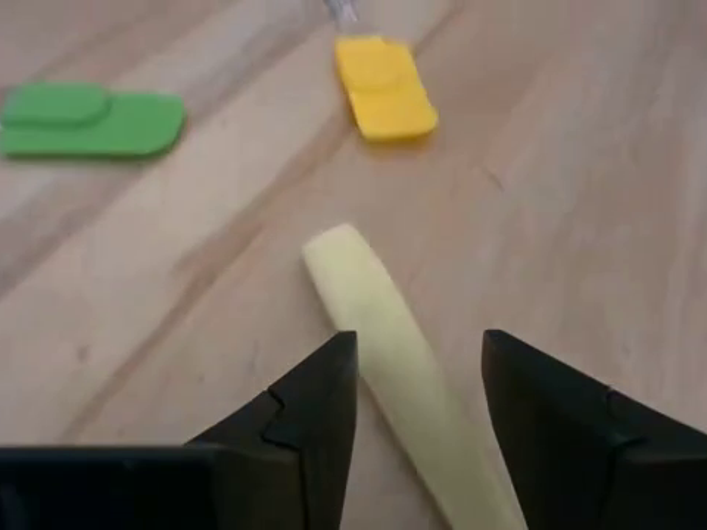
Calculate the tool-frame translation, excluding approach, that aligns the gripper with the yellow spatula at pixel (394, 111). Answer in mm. 3 to the left / 48 up
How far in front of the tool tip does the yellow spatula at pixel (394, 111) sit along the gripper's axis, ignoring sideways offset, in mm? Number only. 91
